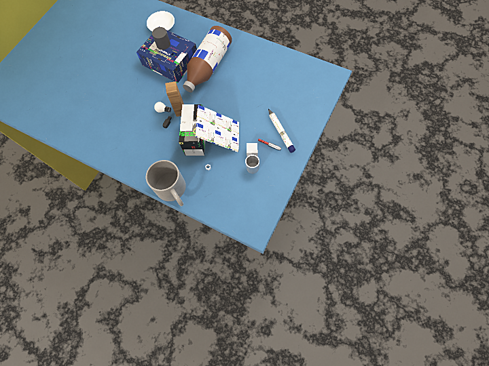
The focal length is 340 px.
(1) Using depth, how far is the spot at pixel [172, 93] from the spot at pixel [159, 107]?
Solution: 9 centimetres
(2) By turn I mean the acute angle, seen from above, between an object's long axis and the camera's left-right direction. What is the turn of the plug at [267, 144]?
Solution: 28 degrees
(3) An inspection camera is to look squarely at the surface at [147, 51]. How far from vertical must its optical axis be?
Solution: 2 degrees
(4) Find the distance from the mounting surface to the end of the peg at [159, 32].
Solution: 4 centimetres
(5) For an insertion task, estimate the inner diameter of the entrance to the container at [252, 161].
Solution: 3 centimetres
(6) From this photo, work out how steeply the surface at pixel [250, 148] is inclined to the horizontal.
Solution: 0 degrees
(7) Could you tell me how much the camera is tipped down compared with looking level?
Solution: 69 degrees
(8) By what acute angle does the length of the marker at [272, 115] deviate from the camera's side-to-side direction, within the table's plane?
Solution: 65 degrees
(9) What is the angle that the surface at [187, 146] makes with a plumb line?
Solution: 0 degrees
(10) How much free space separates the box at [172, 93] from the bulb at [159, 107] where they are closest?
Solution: 1 centimetre
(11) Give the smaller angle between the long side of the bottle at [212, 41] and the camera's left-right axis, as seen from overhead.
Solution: 64 degrees
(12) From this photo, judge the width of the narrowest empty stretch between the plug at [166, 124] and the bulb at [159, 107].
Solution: 1 centimetre
